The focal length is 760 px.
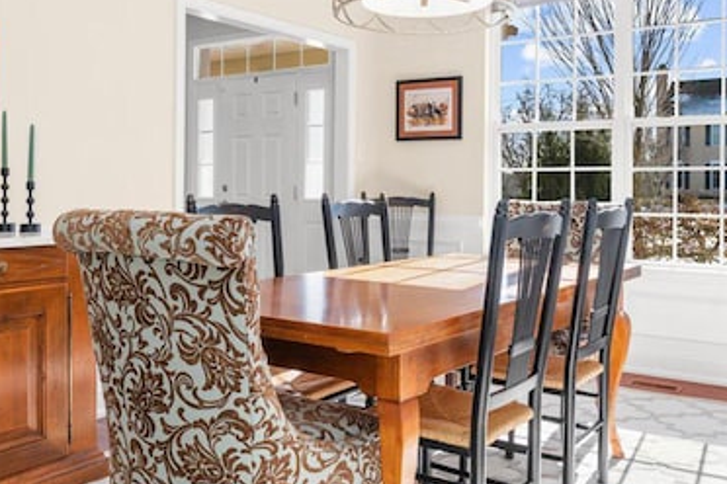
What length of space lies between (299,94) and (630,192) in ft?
8.11

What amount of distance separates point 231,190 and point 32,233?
3118 millimetres

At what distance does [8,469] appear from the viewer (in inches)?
106

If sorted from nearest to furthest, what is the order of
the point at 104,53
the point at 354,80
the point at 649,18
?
the point at 104,53 → the point at 649,18 → the point at 354,80

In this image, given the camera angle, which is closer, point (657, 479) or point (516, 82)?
point (657, 479)

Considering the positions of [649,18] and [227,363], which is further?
[649,18]

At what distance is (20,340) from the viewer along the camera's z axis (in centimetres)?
270

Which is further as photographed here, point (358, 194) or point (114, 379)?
point (358, 194)

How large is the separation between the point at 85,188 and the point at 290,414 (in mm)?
2064

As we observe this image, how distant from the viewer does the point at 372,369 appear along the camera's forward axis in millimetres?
1837

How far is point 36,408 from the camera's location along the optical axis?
277 centimetres

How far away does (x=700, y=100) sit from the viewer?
4261 millimetres

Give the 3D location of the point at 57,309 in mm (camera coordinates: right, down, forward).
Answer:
(-1083, 233, 2824)

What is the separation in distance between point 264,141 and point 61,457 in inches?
132

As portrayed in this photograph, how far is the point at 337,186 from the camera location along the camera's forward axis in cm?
533

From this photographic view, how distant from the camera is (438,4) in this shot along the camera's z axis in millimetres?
2602

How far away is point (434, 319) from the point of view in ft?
6.20

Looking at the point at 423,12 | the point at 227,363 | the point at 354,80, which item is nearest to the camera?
the point at 227,363

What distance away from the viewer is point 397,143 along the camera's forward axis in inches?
208

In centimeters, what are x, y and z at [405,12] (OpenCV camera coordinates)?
(15, -81, 262)

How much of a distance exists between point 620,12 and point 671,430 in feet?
8.14

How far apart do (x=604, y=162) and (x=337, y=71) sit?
1.95 m

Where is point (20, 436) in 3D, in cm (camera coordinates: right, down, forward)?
(-115, 65, 273)
